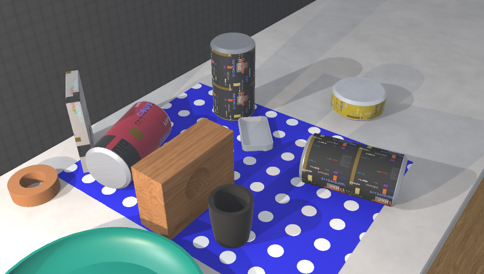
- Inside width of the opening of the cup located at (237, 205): 0.041 m
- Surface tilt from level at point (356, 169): 49°
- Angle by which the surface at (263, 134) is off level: 0°
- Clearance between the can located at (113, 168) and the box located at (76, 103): 0.006 m
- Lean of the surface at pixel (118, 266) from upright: 90°
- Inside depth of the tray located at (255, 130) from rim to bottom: 0.008 m
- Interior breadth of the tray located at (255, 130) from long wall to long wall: 0.042 m
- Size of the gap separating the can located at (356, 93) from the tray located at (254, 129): 0.111 m
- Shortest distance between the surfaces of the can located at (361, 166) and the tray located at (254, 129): 0.064 m
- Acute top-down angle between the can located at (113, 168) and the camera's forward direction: 20°
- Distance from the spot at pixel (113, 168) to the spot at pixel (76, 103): 0.092 m
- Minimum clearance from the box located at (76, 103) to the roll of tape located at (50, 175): 0.032 m
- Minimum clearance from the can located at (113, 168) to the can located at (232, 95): 0.088 m
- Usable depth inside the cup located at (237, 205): 0.052 m
